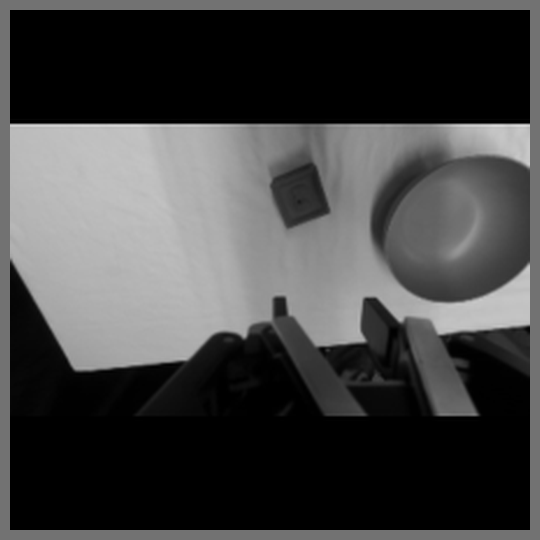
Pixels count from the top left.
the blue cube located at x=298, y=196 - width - 0.056 m
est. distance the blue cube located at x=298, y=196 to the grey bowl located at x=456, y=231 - 0.227 m
